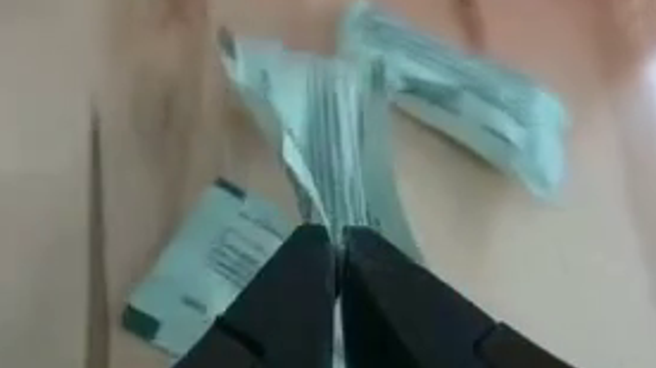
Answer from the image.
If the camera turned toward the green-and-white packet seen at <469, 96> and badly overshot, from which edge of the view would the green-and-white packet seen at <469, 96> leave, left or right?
Left
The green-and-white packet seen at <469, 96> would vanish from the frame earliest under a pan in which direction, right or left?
Left
